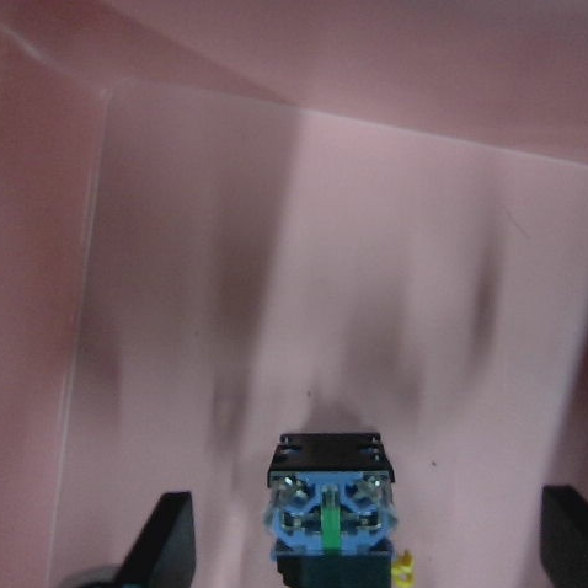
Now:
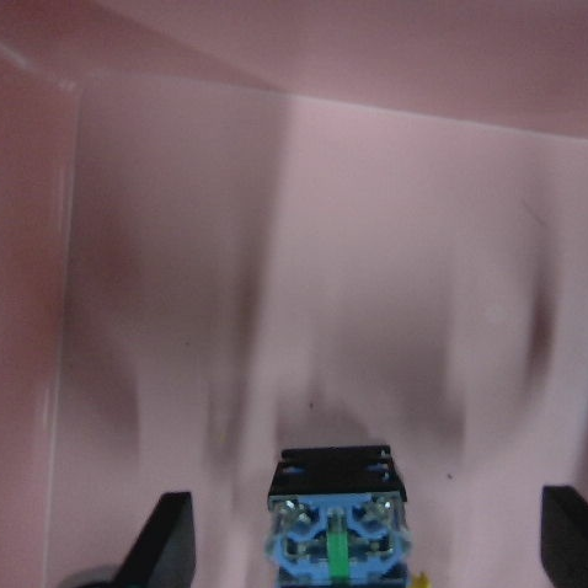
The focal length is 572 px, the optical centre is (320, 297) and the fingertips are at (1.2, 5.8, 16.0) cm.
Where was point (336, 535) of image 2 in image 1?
[329, 510]
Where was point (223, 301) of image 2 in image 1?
[231, 297]
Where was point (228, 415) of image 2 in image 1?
[231, 402]
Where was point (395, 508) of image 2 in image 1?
[384, 487]
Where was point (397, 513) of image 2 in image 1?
[386, 492]
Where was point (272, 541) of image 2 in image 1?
[271, 514]
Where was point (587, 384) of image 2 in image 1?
[561, 384]
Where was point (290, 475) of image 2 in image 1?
[289, 455]
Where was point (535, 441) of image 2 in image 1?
[513, 435]
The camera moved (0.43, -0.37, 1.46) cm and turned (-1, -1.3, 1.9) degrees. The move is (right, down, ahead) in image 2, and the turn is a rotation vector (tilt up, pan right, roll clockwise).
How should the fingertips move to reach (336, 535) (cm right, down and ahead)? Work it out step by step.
Same point in image 1: (329, 510)
Lens distortion: small
With the camera's turn undone = (329, 510) rotated by (1, 1.3, -1.9) degrees = (349, 498)
Disparity in y = 498 − 535 = -37 px
Pixels from centre = 498 − 297 = 201 px
Depth = (focal length × move down − pixels from centre × move ahead) ÷ disparity = (572 × (-0.37) − 201 × 1.46) ÷ (-37) = (-211.64 − 293.46) ÷ (-37) = -505.1 ÷ (-37) = 13.7 cm
Right of the camera = (x − centre x) × depth ÷ focal length = (336 − 320) × 13.7 ÷ 572 = 0.4 cm
Down from the camera = (y − centre y) × depth ÷ focal length = (535 − 297) × 13.7 ÷ 572 = 5.7 cm
Offset = (right, down, depth) − fingertips = (0.4, 5.7, 13.7) − (1.2, 5.8, 16.0) = (-0.8, -0.1, -2.3) cm
Is that point where the fingertips would close? yes
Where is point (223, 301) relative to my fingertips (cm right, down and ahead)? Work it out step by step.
Same point in image 1: (231, 297)
Lens distortion: small
With the camera's turn undone = (231, 297) rotated by (1, 1.3, -1.9) degrees = (244, 290)
Disparity in x = 244 − 223 = 21 px
Pixels from centre = 244 − 320 = -76 px
Depth = (focal length × move right − pixels from centre × move ahead) ÷ disparity = (572 × 0.43 − (-76) × 1.46) ÷ 21 = (245.96 − (-110.96)) ÷ 21 = 356.92 ÷ 21 = 17.0 cm
Right of the camera = (x − centre x) × depth ÷ focal length = (223 − 320) × 17.0 ÷ 572 = -2.9 cm
Down from the camera = (y − centre y) × depth ÷ focal length = (301 − 297) × 17.0 ÷ 572 = 0.1 cm
Offset = (right, down, depth) − fingertips = (-2.9, 0.1, 17.0) − (1.2, 5.8, 16.0) = (-4.1, -5.7, 1.0) cm
Is that point where the fingertips would close? no
